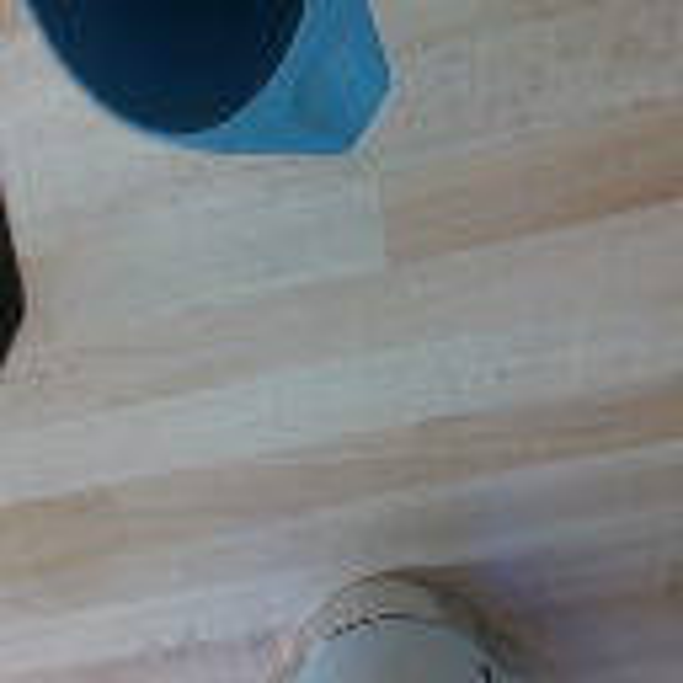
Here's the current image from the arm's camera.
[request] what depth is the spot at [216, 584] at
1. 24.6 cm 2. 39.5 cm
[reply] 2
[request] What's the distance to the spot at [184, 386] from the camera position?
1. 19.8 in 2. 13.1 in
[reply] 2
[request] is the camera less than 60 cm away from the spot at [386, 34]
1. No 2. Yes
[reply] 2
